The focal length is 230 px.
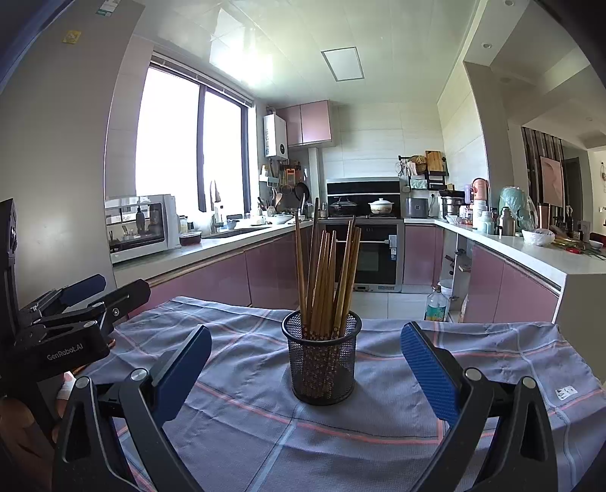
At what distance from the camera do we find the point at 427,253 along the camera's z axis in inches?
85.26

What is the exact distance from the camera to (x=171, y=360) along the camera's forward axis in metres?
0.076

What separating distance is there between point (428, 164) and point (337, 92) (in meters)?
1.382

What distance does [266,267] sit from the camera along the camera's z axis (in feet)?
4.798

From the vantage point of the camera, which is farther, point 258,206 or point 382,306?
point 258,206

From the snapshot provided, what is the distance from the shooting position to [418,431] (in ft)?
0.575

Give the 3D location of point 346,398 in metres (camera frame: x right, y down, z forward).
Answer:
(0.052, 0.168, 0.248)

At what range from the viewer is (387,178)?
2.529 m

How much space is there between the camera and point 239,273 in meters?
1.168

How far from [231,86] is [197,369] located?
2554 mm

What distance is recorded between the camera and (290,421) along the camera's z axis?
0.217 metres

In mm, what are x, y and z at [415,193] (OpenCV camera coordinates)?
(1354, -836, 2516)

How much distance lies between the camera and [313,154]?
2791 mm

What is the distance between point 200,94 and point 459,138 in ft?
8.233

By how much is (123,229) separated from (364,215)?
224.7cm

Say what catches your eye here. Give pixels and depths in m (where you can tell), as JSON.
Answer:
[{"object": "chopsticks", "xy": [326, 273], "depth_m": 0.309}, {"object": "plaid tablecloth", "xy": [417, 443], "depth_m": 0.160}, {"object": "mesh holder", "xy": [322, 363]}]

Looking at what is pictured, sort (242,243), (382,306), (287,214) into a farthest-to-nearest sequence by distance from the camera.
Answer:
(287,214) → (382,306) → (242,243)

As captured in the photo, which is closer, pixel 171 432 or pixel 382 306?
pixel 171 432
